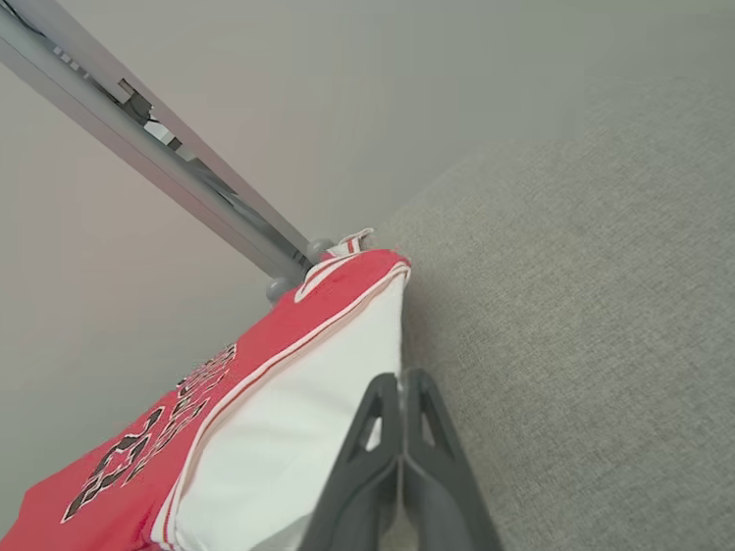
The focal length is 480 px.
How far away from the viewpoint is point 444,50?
0.525 m

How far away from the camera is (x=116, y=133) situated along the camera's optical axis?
1.653ft

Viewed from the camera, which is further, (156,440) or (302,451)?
(156,440)

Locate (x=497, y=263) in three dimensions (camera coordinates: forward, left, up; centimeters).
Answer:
(23.4, -6.3, 0.6)

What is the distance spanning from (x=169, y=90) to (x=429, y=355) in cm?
41.7

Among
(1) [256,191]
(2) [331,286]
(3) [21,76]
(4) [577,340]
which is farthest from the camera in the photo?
(1) [256,191]

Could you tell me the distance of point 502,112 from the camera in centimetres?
57.9

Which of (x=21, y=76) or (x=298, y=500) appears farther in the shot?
(x=21, y=76)

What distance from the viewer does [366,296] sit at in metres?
0.191

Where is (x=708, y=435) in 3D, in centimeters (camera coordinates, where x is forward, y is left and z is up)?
(13.3, -9.9, -4.7)

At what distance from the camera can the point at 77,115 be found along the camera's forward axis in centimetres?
48.5

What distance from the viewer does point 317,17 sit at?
1.587ft

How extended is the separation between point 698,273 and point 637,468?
74 millimetres

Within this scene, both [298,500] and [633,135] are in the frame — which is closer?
[298,500]

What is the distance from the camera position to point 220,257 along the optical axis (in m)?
0.602

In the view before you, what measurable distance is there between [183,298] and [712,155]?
571 millimetres

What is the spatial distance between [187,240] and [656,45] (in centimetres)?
49.1

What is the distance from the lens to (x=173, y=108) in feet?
1.661

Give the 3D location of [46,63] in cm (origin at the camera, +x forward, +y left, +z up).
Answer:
(45.8, 29.0, 19.2)

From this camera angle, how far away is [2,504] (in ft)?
2.413

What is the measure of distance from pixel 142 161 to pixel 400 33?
0.297 m

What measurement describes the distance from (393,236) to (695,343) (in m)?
0.192

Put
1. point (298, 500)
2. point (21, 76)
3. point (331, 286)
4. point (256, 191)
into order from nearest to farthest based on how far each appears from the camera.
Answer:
point (298, 500) → point (331, 286) → point (21, 76) → point (256, 191)
